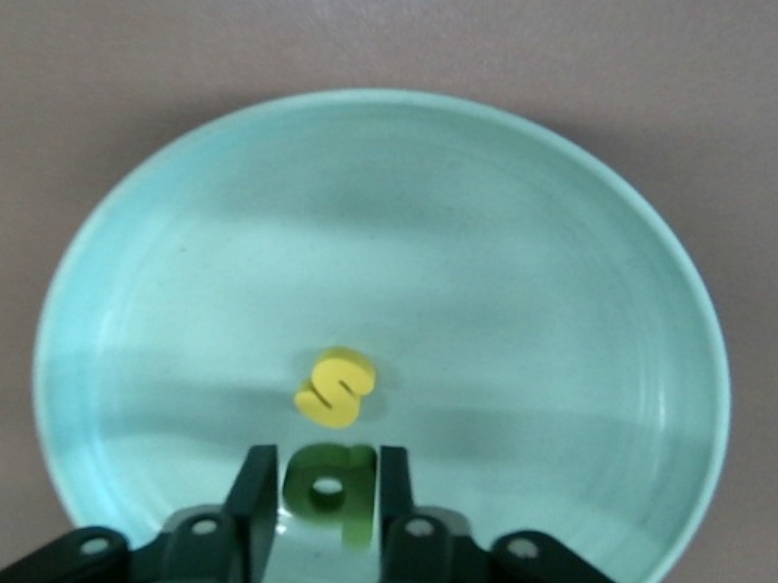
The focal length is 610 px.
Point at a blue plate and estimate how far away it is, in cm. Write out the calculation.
Location: (423, 231)
Edge pixels: (49, 294), (725, 363)
Size in pixels = √((725 − 49)² + (363 − 294)²) = 680 px
True size ≈ 18.0 cm
Depth = focal length × true size / size in pixels = 610 × 18.0 / 680 = 16.1 cm
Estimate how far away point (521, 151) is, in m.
0.152
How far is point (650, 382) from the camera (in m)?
0.175
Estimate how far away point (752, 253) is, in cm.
17.5
